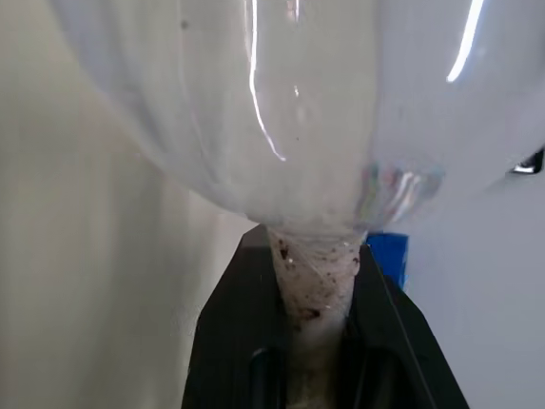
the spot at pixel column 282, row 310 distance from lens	62 millimetres
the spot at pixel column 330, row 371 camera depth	61 millimetres
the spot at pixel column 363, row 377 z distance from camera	57 millimetres
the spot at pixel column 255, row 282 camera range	67 millimetres
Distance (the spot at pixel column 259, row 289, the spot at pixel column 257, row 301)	3 millimetres
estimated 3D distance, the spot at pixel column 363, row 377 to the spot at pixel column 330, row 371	6 millimetres
